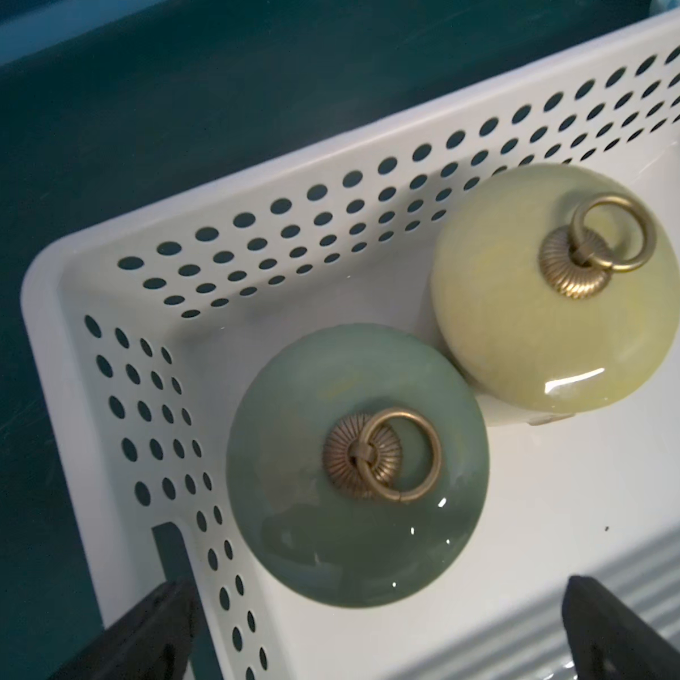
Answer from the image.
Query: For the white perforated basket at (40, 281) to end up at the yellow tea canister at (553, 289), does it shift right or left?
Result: right
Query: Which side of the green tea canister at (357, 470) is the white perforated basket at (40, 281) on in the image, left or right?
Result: left
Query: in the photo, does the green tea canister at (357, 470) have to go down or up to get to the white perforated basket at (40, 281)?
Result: up
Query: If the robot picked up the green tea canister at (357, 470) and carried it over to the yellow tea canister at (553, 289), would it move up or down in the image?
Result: up
